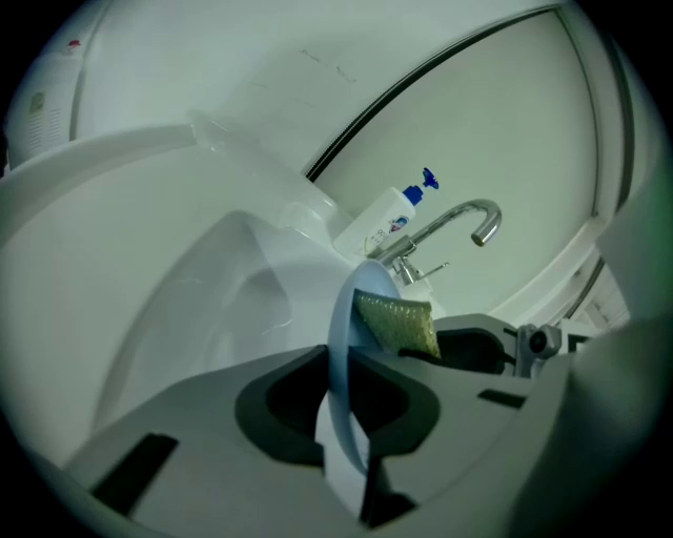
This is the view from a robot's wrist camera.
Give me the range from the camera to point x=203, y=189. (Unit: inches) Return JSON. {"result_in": 6.2}
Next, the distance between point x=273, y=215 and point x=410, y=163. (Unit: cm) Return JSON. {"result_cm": 40.7}
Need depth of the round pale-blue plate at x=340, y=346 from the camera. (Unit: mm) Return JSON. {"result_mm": 96}
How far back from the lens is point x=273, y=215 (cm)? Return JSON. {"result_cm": 23.2}
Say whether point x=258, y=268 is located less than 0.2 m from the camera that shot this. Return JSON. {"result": false}
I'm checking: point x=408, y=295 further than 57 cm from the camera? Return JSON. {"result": false}
